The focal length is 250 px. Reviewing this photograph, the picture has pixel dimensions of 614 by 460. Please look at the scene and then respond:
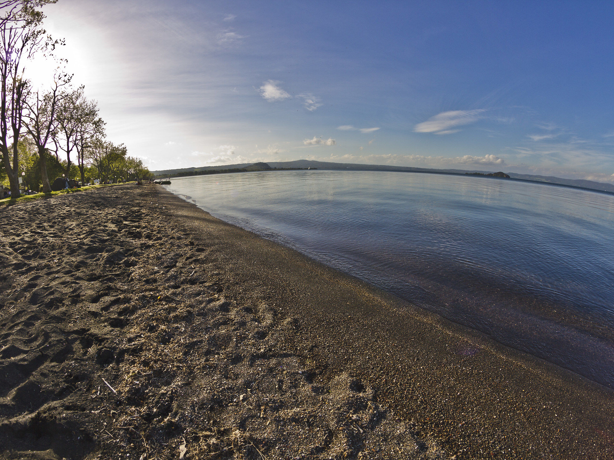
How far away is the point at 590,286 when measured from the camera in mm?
11008

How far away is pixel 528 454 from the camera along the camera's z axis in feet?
12.0

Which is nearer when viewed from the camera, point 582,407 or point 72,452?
point 72,452

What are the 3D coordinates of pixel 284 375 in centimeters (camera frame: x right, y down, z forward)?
(-41, 266, 454)

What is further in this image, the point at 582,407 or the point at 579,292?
the point at 579,292

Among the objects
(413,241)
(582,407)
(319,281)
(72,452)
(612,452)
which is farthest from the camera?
(413,241)

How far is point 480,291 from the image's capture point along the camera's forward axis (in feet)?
31.6

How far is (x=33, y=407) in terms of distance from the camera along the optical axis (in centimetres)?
347

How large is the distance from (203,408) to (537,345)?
8393mm

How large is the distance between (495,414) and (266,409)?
384cm

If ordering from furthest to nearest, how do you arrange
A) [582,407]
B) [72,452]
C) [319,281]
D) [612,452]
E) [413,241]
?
1. [413,241]
2. [319,281]
3. [582,407]
4. [612,452]
5. [72,452]

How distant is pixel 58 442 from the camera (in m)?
3.07

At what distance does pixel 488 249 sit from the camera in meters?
14.9

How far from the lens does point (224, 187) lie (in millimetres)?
65809

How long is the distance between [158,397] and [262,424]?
170cm

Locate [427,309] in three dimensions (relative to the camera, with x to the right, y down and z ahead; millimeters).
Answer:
(3912, 2561, 8086)

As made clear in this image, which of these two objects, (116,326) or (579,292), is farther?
(579,292)

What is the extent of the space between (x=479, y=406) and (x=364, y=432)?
7.42 ft

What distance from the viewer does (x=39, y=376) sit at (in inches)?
155

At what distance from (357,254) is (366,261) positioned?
1.07 meters

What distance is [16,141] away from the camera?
2854 centimetres

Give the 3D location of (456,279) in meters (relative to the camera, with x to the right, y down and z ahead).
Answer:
(6.29, 2.06, 10.54)

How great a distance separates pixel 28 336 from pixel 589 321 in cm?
1515
